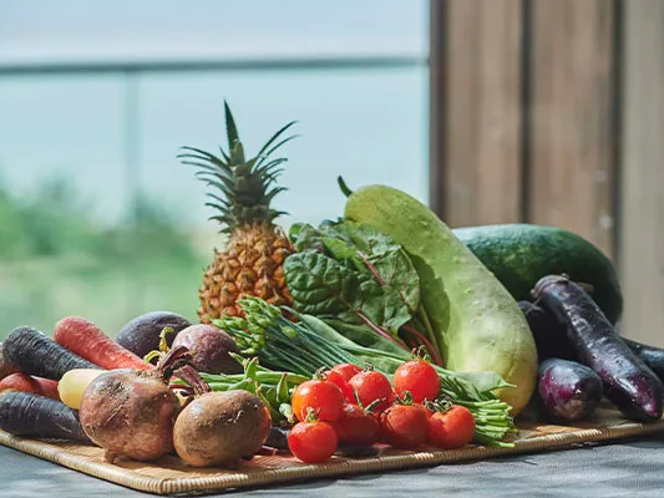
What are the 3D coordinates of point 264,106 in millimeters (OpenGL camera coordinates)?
(-267, 565, -4881)

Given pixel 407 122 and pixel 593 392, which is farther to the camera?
pixel 407 122

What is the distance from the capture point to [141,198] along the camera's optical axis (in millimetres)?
4698

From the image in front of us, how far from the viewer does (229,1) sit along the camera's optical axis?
5106 mm

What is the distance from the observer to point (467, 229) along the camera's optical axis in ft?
9.41

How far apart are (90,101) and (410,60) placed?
123 cm

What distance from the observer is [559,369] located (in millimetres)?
2175

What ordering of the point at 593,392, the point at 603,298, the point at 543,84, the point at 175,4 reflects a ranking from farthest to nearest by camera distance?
the point at 175,4
the point at 543,84
the point at 603,298
the point at 593,392

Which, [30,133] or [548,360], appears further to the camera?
[30,133]

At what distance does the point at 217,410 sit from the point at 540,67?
2.84 meters

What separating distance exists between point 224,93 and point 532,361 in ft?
9.21

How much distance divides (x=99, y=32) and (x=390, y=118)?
1.36 meters

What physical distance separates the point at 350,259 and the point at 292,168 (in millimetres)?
2343

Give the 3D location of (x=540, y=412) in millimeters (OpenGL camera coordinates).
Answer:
(377, -297, -2237)

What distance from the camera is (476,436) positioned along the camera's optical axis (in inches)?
78.4

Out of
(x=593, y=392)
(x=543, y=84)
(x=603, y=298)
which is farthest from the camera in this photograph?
(x=543, y=84)

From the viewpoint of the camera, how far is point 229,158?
8.38 ft

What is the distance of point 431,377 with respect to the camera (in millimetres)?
1997

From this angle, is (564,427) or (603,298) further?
(603,298)

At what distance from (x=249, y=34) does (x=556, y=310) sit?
2.87m

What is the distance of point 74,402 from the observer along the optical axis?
196 centimetres

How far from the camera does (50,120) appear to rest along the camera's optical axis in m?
4.94

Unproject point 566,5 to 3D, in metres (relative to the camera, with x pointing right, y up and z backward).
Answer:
(0.80, 0.84, -4.24)
